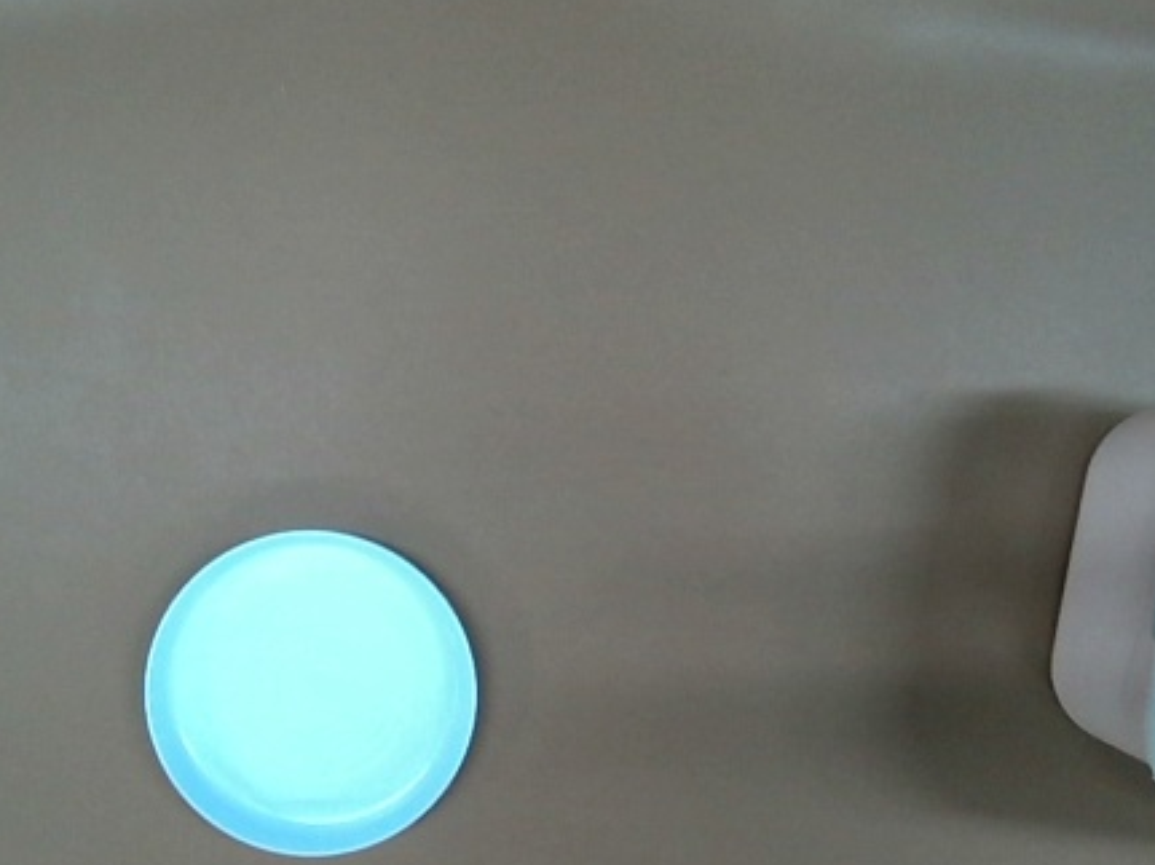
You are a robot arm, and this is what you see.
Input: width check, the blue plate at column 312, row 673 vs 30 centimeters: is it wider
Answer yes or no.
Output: no
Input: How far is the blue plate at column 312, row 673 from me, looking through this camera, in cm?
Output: ~59.8 centimeters
